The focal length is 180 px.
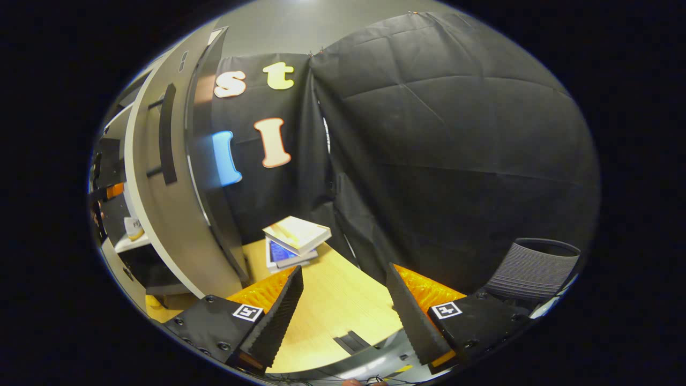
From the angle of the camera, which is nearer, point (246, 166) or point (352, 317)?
point (352, 317)

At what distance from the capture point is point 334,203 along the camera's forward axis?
106.4 centimetres

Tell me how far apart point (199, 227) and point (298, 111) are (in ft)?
3.085

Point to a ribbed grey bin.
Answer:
[531, 267]

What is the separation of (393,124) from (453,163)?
277mm

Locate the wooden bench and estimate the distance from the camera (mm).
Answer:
(343,305), 399 mm

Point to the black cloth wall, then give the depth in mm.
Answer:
(455, 150), 437 mm

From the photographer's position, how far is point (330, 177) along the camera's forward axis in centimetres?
103.7

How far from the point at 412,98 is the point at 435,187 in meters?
0.367

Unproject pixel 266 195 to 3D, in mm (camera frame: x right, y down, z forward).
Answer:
(-414, -6, 854)

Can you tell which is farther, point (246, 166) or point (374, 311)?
point (246, 166)

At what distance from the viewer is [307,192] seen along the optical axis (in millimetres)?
1005

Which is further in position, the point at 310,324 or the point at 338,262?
the point at 338,262

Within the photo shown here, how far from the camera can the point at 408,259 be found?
760 millimetres

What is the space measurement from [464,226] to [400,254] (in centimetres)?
40.7

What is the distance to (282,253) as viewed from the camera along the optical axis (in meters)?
0.581

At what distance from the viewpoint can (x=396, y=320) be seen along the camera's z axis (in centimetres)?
31.9

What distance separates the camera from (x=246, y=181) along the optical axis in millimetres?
770

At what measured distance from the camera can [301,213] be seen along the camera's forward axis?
1017 millimetres

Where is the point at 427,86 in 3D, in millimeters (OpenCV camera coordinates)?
(279, -417, 403)
